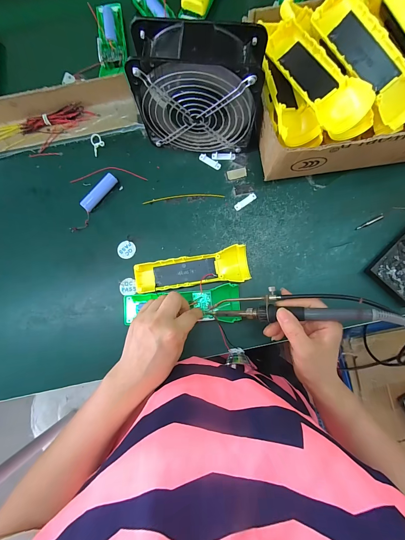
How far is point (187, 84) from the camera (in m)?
0.299
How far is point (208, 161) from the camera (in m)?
0.396
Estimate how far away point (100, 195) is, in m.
0.383
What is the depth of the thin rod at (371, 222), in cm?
37.6
